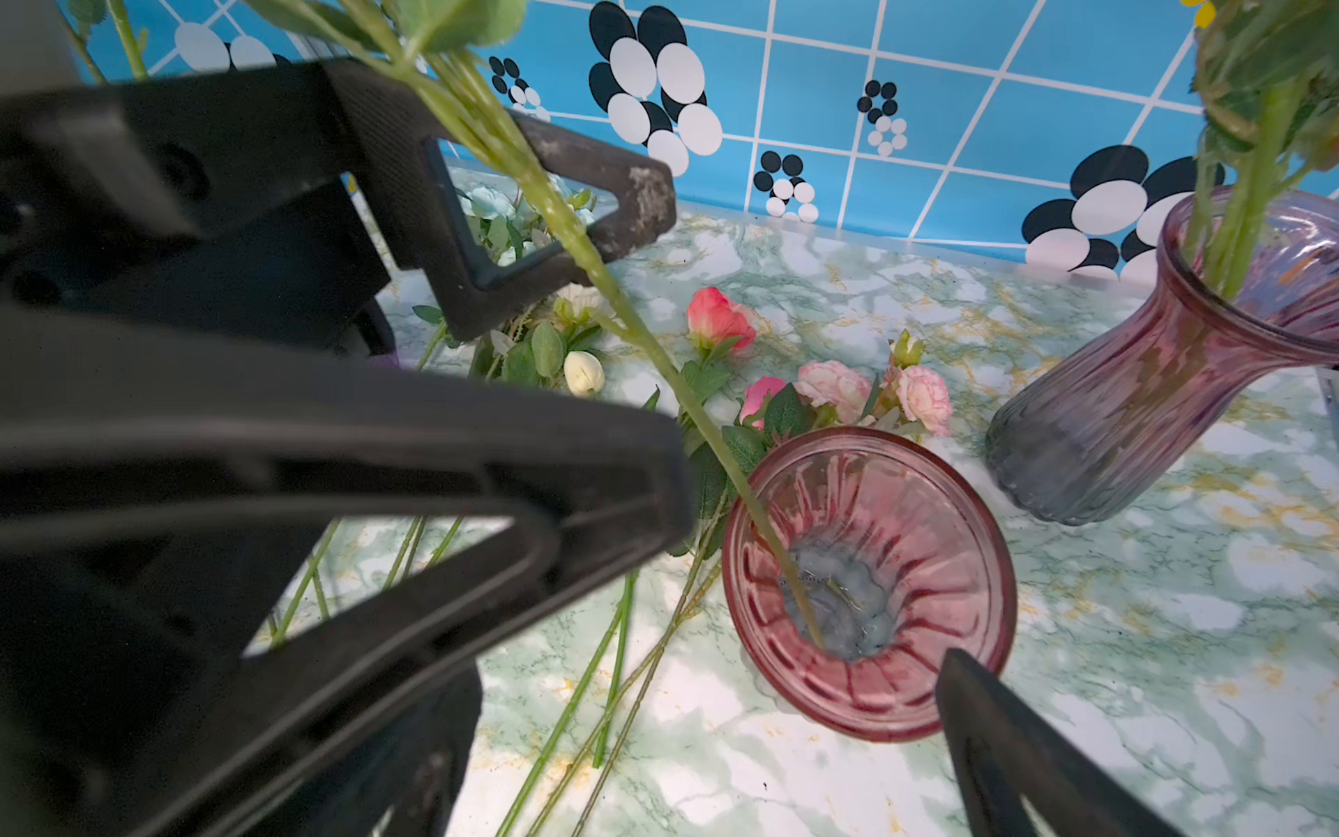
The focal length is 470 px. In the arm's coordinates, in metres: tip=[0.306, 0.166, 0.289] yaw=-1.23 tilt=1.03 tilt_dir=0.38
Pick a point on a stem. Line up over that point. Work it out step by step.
Stem: at (625, 623)
Where the gripper would land: (721, 715)
Gap right in the image ≈ -0.073 m
Gap up in the image ≈ 0.055 m
Image right, in the arm's axes = (cos(yaw), sin(yaw)) = (cos(-1.23), sin(-1.23)) = (0.334, -0.942)
Image up, in the arm's axes = (-sin(yaw), cos(yaw)) = (0.942, 0.334)
Move = gap right * image right + gap up * image up = -0.073 * (0.334, -0.942) + 0.055 * (0.942, 0.334) = (0.027, 0.087) m
New position = tip + move = (0.306, 0.166) + (0.027, 0.087) = (0.333, 0.253) m
Length of the move = sqrt(0.027^2 + 0.087^2) = 0.091 m
Lined up before the move (within 0.02 m)? 0.091 >= 0.02, so no
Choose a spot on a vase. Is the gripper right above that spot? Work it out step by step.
Vase: at (1099, 425)
Where the gripper would land: (721, 715)
Gap right in the image ≈ 0.243 m
Gap up in the image ≈ 0.145 m
Image right, in the arm's axes = (cos(yaw), sin(yaw)) = (cos(-1.23), sin(-1.23)) = (0.334, -0.942)
Image up, in the arm's axes = (-sin(yaw), cos(yaw)) = (0.942, 0.334)
Move = gap right * image right + gap up * image up = 0.243 * (0.334, -0.942) + 0.145 * (0.942, 0.334) = (0.218, -0.180) m
New position = tip + move = (0.306, 0.166) + (0.218, -0.180) = (0.524, -0.014) m
Length of the move = sqrt(0.218^2 + (-0.180)^2) = 0.283 m
Lined up (within 0.02 m)? 0.283 >= 0.02, so no
